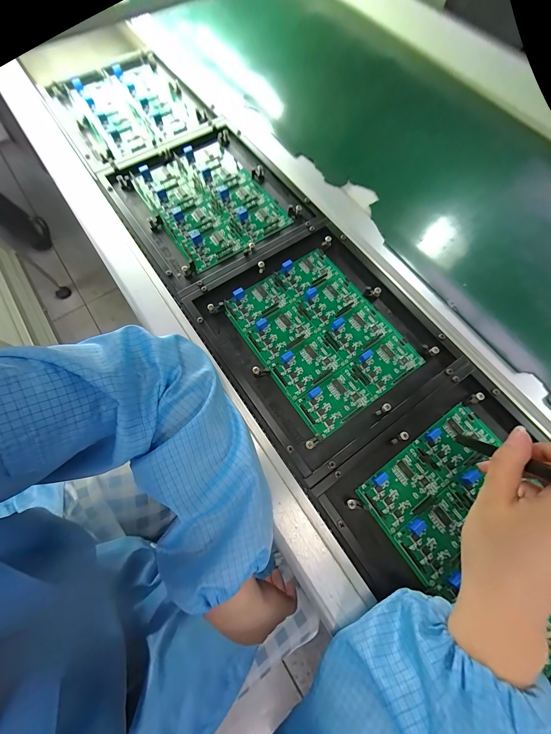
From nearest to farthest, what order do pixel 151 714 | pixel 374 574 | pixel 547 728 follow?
1. pixel 547 728
2. pixel 374 574
3. pixel 151 714

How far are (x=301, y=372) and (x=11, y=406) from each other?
23.9 cm

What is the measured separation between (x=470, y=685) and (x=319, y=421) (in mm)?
197

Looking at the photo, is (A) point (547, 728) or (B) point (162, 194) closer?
(A) point (547, 728)

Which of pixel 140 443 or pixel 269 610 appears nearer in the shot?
pixel 140 443

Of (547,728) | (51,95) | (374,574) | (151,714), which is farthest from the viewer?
(51,95)

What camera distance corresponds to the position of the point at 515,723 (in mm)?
150

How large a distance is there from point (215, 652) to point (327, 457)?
351 mm

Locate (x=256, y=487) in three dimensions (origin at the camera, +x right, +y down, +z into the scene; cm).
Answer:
(-1.5, 10.0, 22.2)

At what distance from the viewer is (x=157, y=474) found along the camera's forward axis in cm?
20.5

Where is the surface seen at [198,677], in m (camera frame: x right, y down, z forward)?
(-0.102, 0.414, 0.357)

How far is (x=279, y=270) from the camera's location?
0.35 m

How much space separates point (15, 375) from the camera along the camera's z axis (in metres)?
0.17

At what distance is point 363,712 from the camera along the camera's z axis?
0.19 m

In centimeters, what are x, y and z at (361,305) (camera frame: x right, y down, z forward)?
(10.8, -7.6, 33.6)

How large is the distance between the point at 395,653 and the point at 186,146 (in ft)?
1.97

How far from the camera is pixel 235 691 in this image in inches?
14.57

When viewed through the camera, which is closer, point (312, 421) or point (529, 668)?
point (529, 668)

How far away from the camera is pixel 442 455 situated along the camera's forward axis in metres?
0.28

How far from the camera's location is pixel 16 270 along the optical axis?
88.8 centimetres

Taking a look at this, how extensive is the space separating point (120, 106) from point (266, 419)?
1.583 feet

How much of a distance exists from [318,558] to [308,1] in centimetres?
87.3

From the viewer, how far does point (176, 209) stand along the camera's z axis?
36.5 centimetres
